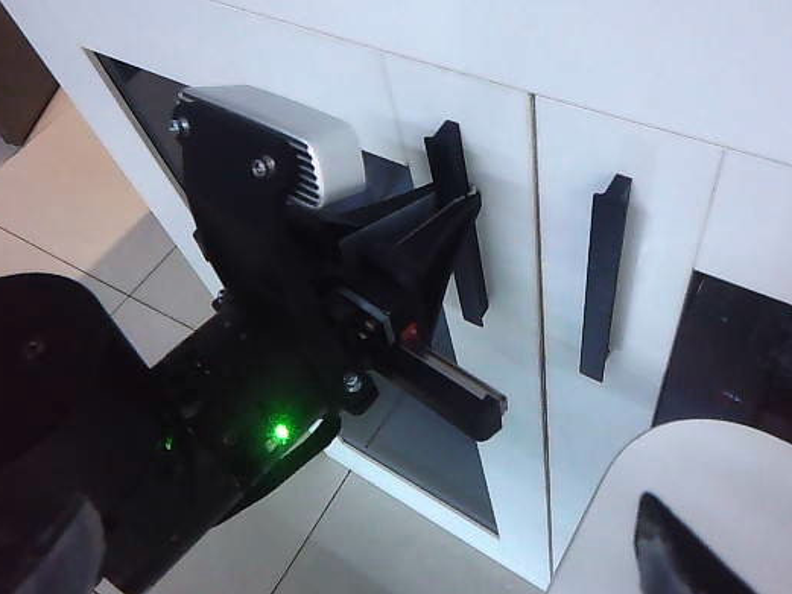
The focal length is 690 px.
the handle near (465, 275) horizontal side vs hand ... Right.
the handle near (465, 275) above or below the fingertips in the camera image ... Above.
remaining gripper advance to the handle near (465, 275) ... 24 cm.
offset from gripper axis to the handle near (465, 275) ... Right by 3 cm; down by 13 cm.
